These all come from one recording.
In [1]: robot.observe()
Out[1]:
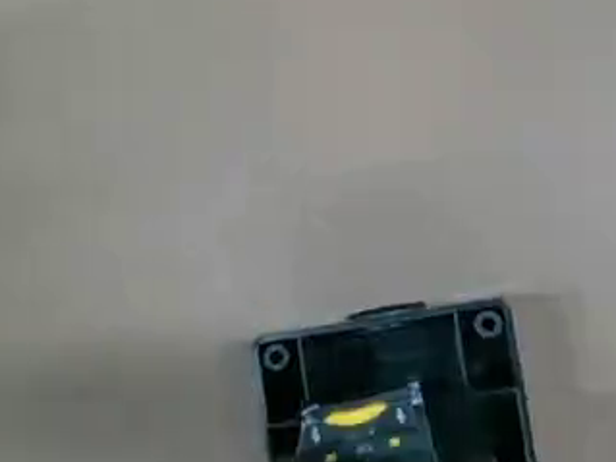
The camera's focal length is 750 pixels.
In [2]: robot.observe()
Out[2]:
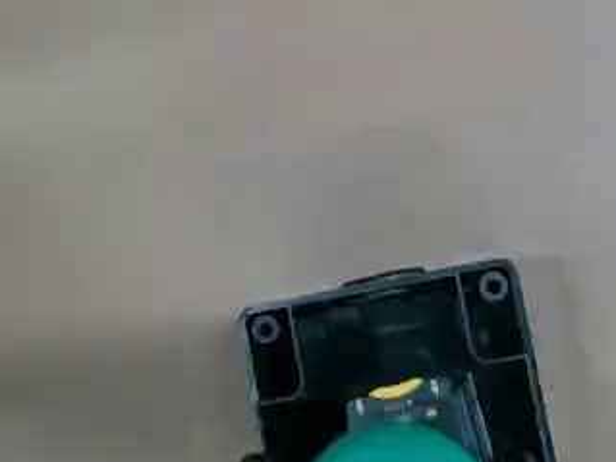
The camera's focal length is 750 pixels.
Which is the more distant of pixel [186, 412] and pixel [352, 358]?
That would be pixel [186, 412].

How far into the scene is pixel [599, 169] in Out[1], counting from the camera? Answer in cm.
That's 21.4 centimeters.

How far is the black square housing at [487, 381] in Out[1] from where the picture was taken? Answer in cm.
19.0 centimeters, roughly.

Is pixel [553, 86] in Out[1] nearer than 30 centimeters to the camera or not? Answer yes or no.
yes

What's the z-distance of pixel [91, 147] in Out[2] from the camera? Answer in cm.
Maybe 24.2 centimeters.

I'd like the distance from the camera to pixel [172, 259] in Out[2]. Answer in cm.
About 23.4 centimeters from the camera.

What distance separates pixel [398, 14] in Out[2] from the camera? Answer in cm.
Somewhere near 21.8 centimeters.

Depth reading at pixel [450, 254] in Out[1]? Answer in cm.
Estimated at 22.6 centimeters.

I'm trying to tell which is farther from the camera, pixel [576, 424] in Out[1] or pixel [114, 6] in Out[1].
I think pixel [114, 6] in Out[1].

